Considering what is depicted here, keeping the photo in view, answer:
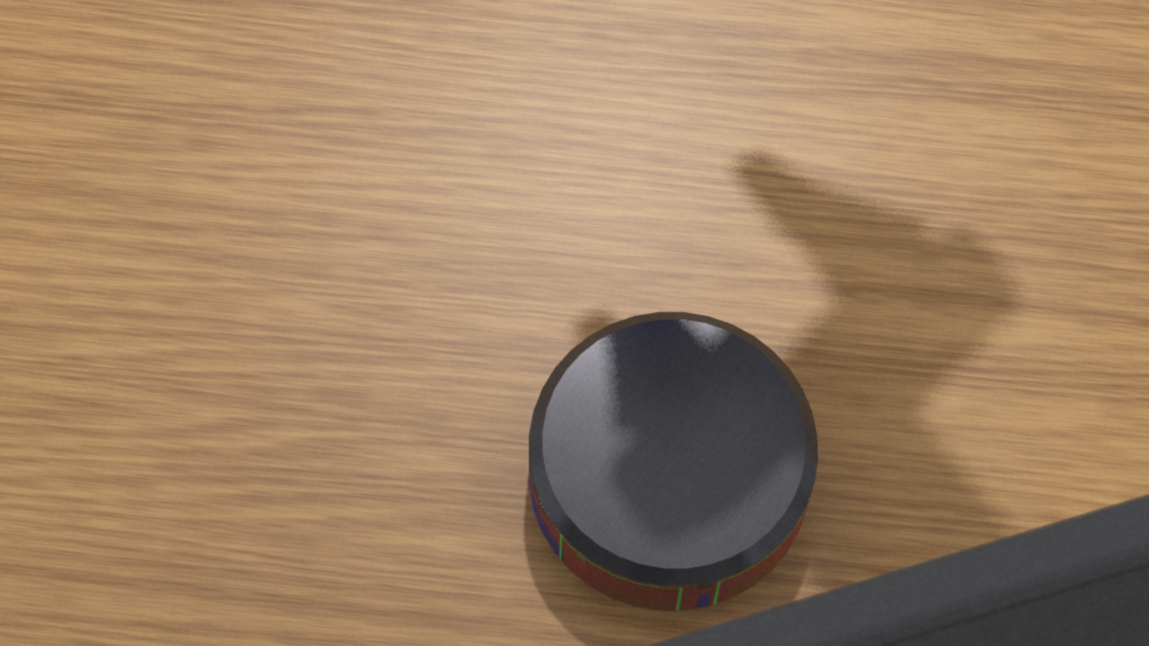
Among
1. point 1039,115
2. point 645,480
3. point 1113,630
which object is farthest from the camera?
point 1039,115

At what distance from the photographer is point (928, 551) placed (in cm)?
87.1

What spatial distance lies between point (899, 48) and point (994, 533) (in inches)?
6.47

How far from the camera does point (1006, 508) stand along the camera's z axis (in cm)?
87.7

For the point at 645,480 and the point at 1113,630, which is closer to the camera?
the point at 1113,630

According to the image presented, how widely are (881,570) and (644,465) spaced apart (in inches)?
3.27

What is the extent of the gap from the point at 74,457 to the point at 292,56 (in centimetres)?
14.9

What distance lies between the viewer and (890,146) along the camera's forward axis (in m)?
0.920

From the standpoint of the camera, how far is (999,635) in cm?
43.9

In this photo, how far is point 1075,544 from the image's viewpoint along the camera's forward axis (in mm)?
418

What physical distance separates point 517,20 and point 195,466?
18.0cm

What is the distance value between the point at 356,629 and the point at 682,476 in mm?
108

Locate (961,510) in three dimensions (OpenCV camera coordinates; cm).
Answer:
(11.7, 5.7, 87.6)

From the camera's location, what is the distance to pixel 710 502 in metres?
0.839

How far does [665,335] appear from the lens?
2.815ft

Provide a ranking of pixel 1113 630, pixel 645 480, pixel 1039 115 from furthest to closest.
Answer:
pixel 1039 115 → pixel 645 480 → pixel 1113 630

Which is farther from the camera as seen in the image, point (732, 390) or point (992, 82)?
point (992, 82)

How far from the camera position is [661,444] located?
0.846 metres

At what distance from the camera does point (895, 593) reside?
415 mm

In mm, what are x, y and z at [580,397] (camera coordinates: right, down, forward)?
(2, 22, 851)

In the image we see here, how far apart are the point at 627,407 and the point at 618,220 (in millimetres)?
83

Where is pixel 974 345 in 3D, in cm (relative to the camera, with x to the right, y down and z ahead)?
(12.4, 0.7, 89.6)
